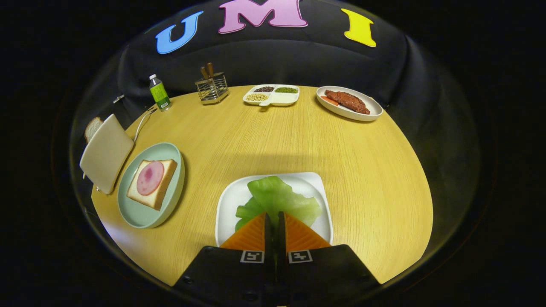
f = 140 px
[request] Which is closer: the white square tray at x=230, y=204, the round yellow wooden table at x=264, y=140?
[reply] the white square tray
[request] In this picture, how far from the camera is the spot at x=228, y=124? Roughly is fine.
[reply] 30cm
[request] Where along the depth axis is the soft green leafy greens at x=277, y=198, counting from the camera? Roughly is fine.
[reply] 15cm
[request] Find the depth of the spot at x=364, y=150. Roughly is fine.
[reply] 22cm
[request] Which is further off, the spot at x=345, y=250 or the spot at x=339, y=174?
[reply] the spot at x=339, y=174
